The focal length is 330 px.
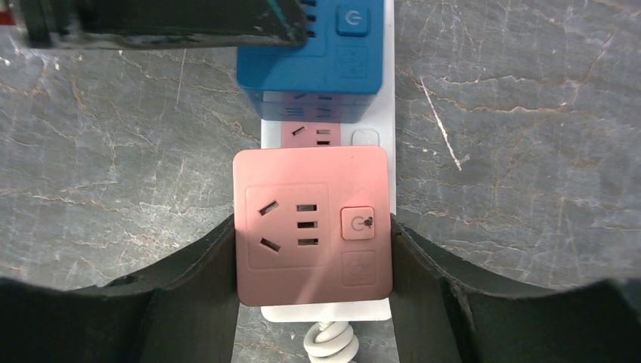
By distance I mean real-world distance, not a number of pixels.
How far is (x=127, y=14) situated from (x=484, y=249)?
230 mm

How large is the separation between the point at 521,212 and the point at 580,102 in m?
0.088

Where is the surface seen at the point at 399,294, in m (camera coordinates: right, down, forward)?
(0.029, 0.040, 0.118)

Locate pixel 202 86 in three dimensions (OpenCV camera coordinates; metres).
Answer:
(-0.077, -0.064, 0.216)

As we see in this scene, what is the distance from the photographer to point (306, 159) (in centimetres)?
12.2

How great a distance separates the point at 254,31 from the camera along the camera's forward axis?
0.356 ft

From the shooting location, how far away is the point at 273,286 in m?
0.119

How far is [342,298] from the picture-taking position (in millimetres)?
120

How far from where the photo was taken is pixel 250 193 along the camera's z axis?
12.0 cm

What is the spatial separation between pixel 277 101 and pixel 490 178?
15.9 cm

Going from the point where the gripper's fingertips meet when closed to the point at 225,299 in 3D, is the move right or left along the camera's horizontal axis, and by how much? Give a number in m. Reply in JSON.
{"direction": "left", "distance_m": 0.030}

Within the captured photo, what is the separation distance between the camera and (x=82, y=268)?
0.690 ft

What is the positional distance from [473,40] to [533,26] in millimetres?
44

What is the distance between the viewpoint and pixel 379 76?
13.1 cm

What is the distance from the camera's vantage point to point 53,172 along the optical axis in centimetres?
21.1

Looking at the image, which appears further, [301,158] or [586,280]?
[586,280]

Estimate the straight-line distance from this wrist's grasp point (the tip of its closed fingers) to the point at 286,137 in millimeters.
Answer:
58

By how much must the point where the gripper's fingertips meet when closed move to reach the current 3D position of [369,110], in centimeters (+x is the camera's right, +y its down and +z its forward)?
(3.1, -5.9, 3.9)

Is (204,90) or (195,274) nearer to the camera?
(195,274)

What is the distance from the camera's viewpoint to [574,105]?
226mm

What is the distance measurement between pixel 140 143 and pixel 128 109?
24mm

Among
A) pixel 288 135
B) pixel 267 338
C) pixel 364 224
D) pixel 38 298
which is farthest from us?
pixel 267 338

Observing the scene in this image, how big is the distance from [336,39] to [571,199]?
0.668ft

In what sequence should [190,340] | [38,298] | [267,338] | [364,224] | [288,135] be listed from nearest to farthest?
[38,298] < [190,340] < [364,224] < [288,135] < [267,338]

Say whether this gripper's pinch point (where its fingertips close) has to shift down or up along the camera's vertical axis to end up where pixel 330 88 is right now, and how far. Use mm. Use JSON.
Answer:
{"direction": "up", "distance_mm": 54}

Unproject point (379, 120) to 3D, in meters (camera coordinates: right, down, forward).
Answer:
(0.035, -0.036, 0.188)

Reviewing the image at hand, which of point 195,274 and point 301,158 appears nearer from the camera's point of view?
point 195,274
